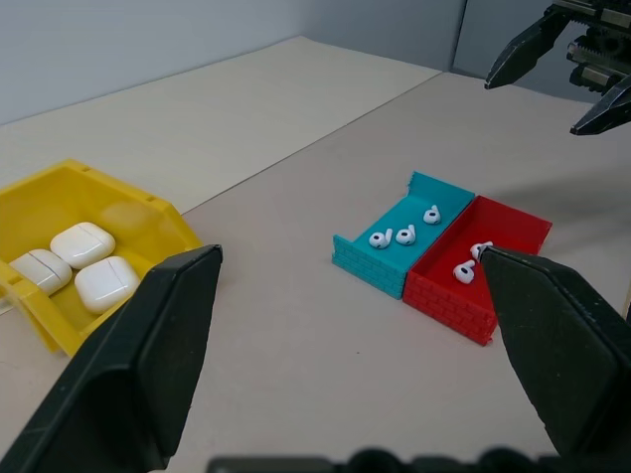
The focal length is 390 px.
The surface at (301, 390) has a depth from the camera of 26 cm.
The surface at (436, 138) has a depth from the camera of 54 cm.
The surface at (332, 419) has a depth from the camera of 24 cm.
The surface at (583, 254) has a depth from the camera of 35 cm.
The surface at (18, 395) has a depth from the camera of 25 cm.
